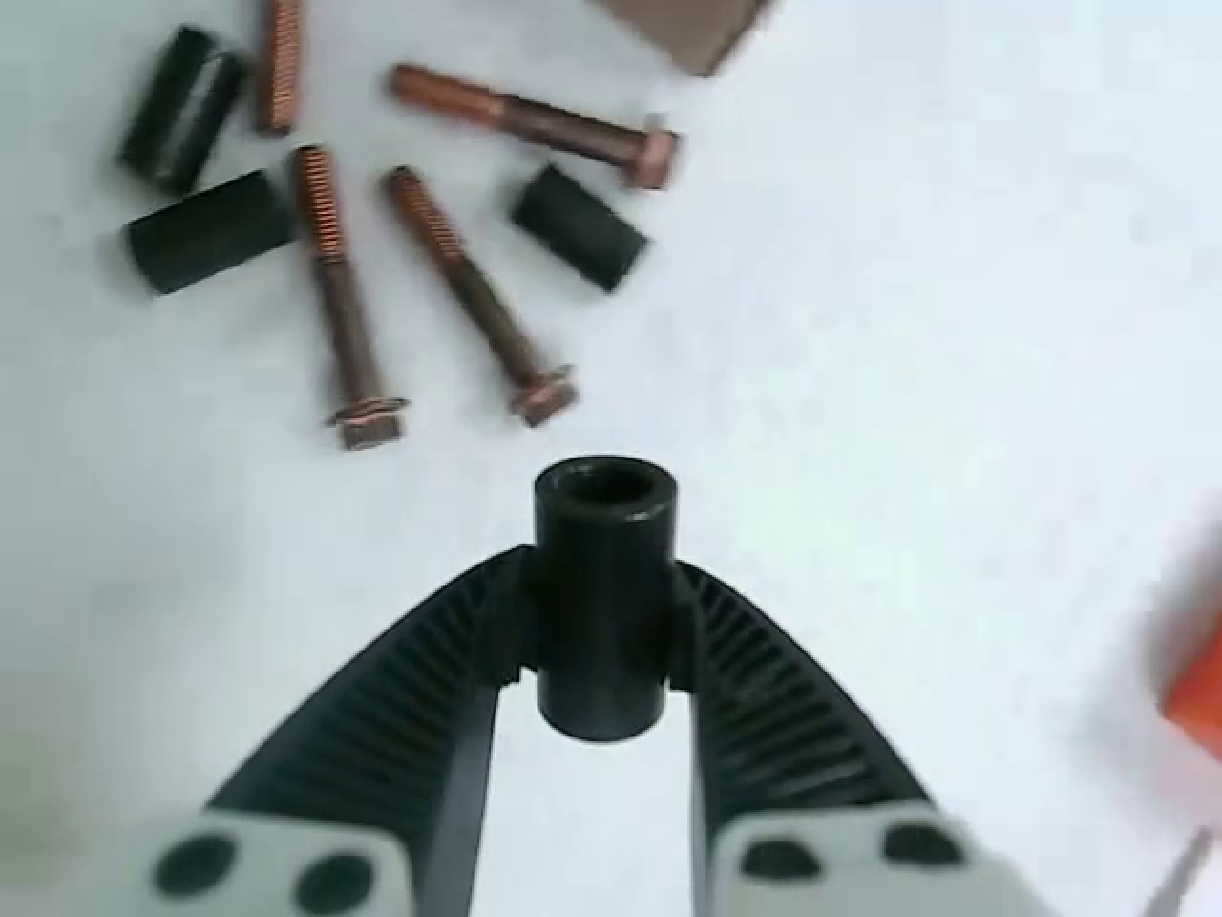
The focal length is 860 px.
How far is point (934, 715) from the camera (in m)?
0.25
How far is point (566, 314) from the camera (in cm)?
22.8
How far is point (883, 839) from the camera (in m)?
0.08
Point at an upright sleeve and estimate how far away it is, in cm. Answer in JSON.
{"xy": [606, 526], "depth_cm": 12.2}
